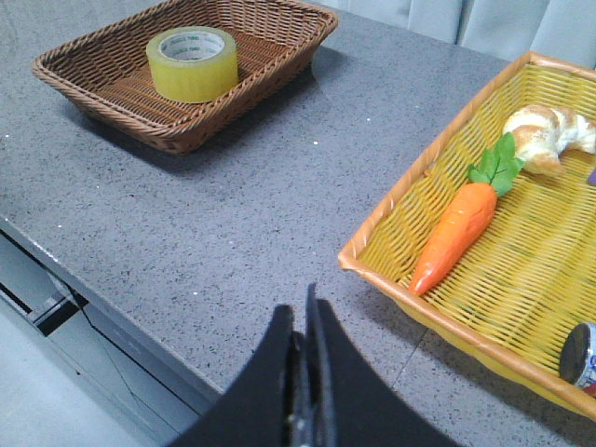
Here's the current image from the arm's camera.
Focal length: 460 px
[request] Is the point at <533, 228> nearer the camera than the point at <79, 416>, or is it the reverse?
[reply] The point at <533, 228>.
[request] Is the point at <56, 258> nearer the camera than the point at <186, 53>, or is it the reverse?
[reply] The point at <56, 258>.
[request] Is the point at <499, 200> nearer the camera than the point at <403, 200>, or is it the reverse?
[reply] The point at <403, 200>.
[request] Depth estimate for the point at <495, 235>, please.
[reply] 43.6cm.
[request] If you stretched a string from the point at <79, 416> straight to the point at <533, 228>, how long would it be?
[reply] 111.5cm.
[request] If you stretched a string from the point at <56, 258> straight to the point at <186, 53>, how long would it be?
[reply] 32.1cm.
